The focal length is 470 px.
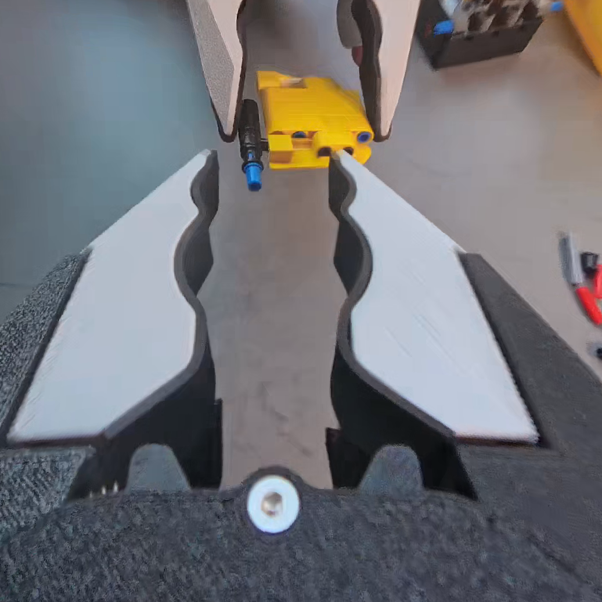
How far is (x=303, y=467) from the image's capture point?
19.0cm

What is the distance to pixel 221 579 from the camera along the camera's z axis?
5.3cm

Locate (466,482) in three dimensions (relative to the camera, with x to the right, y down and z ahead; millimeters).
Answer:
(20, 22, 66)

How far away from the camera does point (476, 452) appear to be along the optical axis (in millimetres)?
67

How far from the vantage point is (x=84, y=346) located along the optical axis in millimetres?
76

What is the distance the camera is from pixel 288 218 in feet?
0.71

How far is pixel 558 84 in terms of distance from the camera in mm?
251

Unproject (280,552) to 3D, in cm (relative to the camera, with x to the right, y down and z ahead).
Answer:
(-0.2, 2.6, 5.7)

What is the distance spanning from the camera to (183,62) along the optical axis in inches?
9.22

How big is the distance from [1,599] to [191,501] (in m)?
0.02

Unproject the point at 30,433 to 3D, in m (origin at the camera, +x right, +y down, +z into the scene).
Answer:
(-0.036, 0.017, 0.066)

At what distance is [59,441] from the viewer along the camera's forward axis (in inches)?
2.59

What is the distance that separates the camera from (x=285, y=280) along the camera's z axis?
0.21 metres
